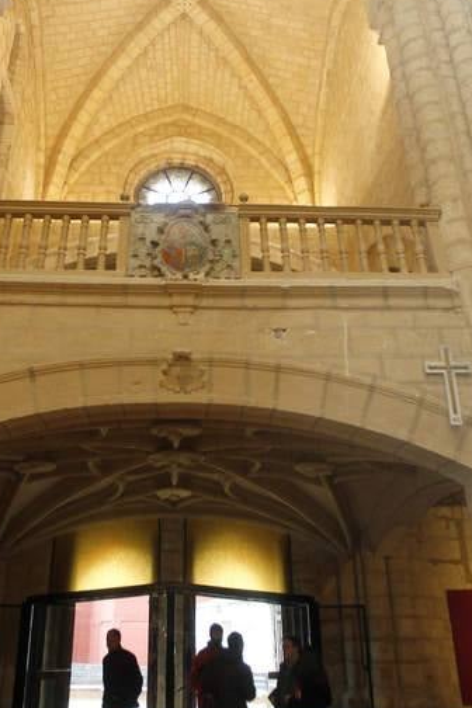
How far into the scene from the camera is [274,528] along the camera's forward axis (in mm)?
11450

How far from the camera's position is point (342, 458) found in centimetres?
834

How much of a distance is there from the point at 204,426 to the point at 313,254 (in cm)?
500

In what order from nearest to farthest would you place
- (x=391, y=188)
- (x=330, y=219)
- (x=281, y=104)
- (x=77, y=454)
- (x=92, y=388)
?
(x=92, y=388) → (x=330, y=219) → (x=77, y=454) → (x=391, y=188) → (x=281, y=104)

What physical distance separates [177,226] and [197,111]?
10.0 meters

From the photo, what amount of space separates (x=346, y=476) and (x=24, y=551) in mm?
5197

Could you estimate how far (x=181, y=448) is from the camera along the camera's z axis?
827cm

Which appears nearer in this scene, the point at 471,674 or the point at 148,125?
the point at 471,674

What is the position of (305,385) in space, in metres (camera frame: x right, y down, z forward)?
(0.57, 0.25, 6.08)

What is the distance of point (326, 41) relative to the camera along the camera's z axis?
44.7 feet

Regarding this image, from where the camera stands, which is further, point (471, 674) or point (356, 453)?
point (471, 674)

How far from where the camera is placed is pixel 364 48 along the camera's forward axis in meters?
11.9

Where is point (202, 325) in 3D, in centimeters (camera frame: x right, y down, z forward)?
(-29, -25, 625)

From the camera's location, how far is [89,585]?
11.1m

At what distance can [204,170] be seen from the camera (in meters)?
15.7

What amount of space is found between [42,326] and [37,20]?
953 cm

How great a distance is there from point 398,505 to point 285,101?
9.17m

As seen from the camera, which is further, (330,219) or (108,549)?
(108,549)

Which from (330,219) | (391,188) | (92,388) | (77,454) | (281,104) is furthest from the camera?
(281,104)

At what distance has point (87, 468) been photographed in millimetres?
9178

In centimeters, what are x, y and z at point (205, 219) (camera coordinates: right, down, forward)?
(-29, -129, 685)

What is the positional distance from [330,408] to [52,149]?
1090cm

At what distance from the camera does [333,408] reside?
6027 mm
